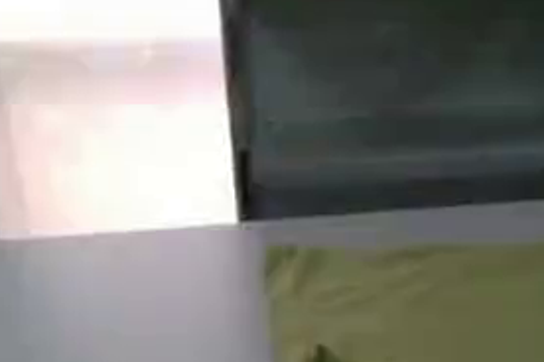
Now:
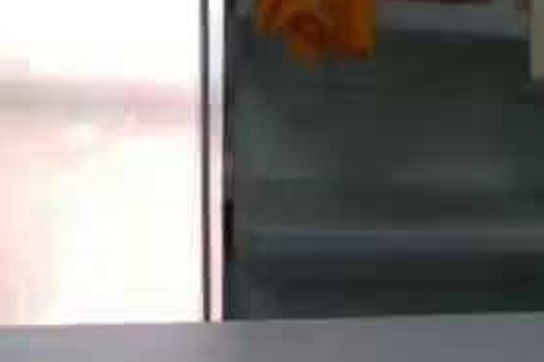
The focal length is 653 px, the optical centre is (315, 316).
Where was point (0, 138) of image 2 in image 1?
[40, 106]
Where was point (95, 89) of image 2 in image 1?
[124, 49]
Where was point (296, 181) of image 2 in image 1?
[323, 122]
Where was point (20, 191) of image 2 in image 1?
[63, 156]
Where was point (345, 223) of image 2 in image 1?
[367, 154]
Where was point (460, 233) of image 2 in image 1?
[484, 154]
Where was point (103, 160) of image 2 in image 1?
[137, 119]
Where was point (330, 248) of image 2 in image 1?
[351, 179]
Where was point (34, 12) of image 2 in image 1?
out of view
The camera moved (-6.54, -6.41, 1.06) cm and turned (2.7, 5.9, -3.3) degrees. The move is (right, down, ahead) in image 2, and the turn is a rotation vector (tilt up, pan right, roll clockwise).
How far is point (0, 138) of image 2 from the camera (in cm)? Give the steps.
In image 1: (40, 106)
Lens distortion: small
Corrected for the turn = (40, 106) rotated by (-2.7, -5.9, 3.3) degrees = (-26, 112)
Shift in x = -26 - 0 = -26 px
Pixels from centre = -26 - 315 = -341 px
Depth = (focal length × move right - pixels from centre × move ahead) / shift = (653 × (-6.54) - (-341) × 1.06) / (-26) = (-4270.62 - (-361.46)) / (-26) = -3909.16 / (-26) = 150.4 cm
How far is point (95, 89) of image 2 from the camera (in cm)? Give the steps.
In image 1: (124, 49)
Lens distortion: small
Corrected for the turn = (124, 49) rotated by (-2.7, -5.9, 3.3) degrees = (68, 63)
Shift in x = 68 - 95 = -27 px
Pixels from centre = 68 - 315 = -247 px
Depth = (focal length × move right - pixels from centre × move ahead) / shift = (653 × (-6.54) - (-247) × 1.06) / (-27) = (-4270.62 - (-261.82)) / (-27) = -4008.8 / (-27) = 148.5 cm
